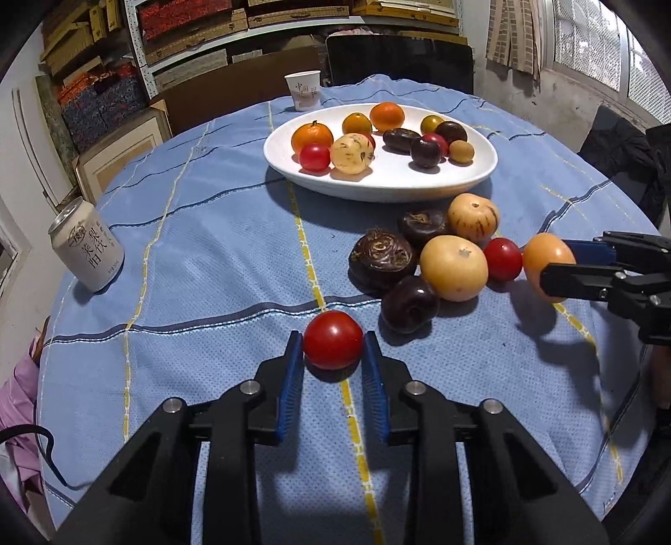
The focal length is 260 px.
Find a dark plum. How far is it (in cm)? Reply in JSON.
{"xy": [410, 310], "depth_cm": 12.9}
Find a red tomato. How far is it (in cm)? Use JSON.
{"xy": [332, 340], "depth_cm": 11.7}
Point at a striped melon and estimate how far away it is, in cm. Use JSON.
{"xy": [473, 218], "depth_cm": 15.7}
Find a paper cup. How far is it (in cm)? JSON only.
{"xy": [303, 91], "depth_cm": 41.4}
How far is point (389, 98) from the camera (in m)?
0.45
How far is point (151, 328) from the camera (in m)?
0.16
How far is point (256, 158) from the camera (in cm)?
31.1
